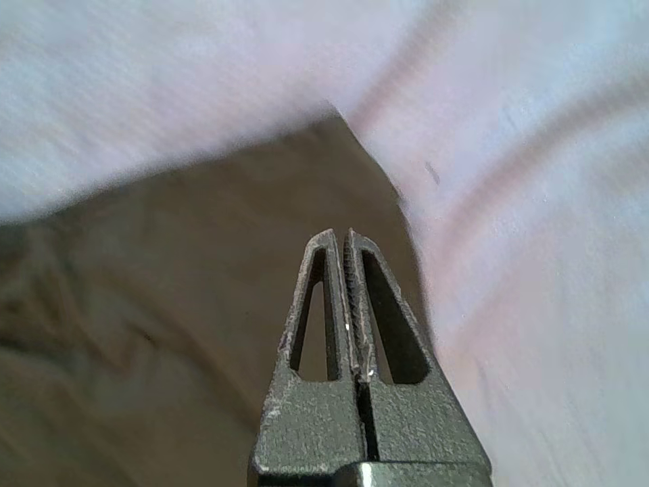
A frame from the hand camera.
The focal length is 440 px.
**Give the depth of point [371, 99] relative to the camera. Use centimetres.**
29.6cm

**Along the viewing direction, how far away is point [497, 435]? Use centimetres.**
29.1cm

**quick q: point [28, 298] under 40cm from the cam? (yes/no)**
yes

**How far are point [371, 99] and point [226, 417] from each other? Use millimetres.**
238mm

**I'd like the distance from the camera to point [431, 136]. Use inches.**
11.6in

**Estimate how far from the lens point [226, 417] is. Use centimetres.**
29.2cm

